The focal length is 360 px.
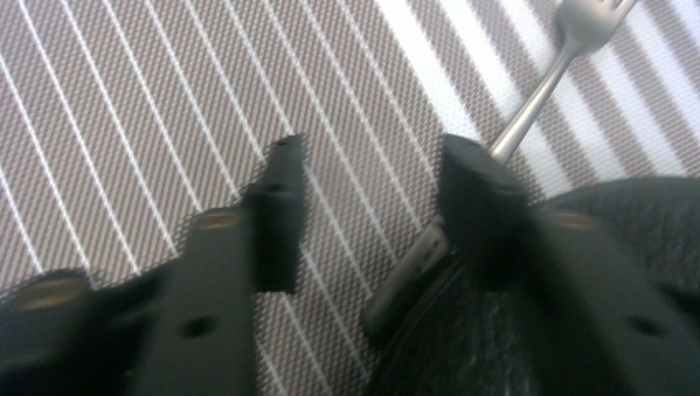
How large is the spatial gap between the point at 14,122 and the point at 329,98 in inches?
3.85

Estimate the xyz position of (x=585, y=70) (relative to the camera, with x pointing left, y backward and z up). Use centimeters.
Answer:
(-8.9, -13.5, 4.9)

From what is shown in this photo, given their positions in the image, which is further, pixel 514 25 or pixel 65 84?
pixel 514 25

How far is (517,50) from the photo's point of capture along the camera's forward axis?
13.3 cm

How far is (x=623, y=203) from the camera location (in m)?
0.10

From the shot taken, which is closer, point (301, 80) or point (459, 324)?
point (459, 324)

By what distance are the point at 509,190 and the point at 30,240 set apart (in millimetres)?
132

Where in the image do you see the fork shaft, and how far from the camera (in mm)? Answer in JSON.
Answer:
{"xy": [535, 99], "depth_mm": 131}

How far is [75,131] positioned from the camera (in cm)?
11.1

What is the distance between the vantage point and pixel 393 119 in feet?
0.41

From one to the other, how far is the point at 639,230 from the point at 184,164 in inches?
5.56

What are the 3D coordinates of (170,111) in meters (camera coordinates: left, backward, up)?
(0.058, -0.116, 0.028)

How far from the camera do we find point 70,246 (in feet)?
0.35

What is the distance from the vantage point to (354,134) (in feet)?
0.40

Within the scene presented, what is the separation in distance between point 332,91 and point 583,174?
0.10 m

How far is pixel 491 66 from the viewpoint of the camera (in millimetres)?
131

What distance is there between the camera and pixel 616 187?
10.2cm
